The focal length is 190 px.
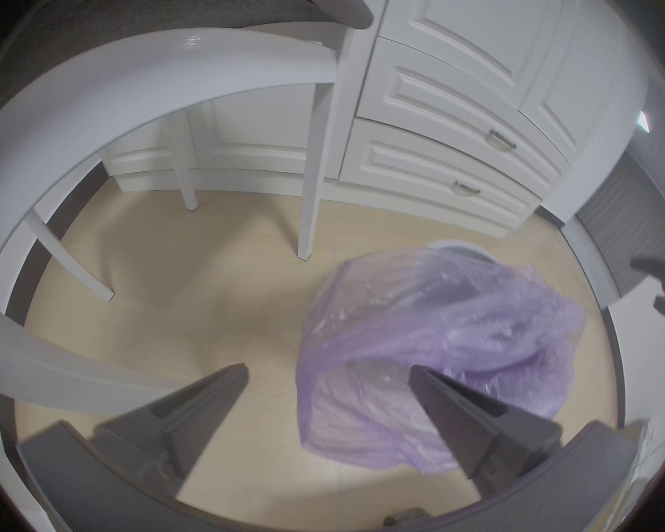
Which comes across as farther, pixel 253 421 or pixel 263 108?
pixel 263 108

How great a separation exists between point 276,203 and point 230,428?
0.555 metres

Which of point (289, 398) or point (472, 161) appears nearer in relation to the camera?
point (289, 398)

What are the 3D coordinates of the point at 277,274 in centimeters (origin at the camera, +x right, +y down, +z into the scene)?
(-12.1, 1.8, 41.8)

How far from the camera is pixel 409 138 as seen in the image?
1.365 ft

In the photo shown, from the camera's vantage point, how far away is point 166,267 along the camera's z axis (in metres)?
0.365

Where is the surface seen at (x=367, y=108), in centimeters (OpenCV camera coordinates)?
(8.0, -35.2, 35.9)

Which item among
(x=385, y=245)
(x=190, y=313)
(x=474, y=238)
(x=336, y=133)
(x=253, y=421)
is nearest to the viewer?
(x=253, y=421)

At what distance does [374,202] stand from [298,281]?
366 millimetres

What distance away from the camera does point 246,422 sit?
24.6 centimetres

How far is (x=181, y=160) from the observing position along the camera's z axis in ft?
1.178

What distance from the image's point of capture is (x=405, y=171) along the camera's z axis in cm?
50.0

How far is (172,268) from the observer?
0.369 metres

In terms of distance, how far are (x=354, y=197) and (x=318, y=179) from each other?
323 millimetres

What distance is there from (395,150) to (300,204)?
0.305 metres

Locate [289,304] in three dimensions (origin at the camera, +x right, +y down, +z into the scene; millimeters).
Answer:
(-88, 78, 384)

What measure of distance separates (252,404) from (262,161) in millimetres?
555

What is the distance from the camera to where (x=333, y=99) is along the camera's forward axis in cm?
19.1

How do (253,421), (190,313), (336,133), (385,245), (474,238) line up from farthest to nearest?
(474,238), (385,245), (336,133), (190,313), (253,421)

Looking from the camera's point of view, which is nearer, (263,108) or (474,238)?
(263,108)

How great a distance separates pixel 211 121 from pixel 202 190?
0.239 m

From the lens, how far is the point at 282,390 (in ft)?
0.953

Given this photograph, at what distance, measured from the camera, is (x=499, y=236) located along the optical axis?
70.2cm
